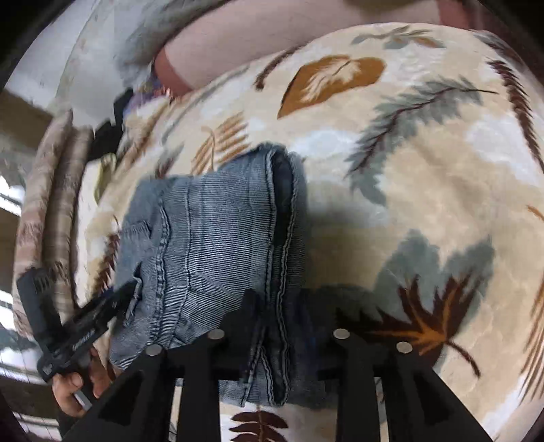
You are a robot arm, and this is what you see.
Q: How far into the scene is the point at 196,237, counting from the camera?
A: Somewhere near 150 mm.
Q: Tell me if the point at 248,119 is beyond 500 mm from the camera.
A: No
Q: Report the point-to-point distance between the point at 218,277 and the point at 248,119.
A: approx 194 mm
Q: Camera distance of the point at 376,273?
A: About 121 mm.
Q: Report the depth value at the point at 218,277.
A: The camera is 138 mm from the point at 218,277.
